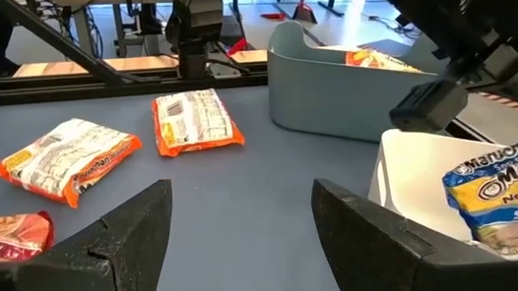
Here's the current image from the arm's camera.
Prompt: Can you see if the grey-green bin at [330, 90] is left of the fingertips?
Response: no

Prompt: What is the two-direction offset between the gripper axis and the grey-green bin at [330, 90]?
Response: Move the gripper 128 mm right and 28 mm down.

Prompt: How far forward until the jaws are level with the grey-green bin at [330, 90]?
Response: Still 312 mm.

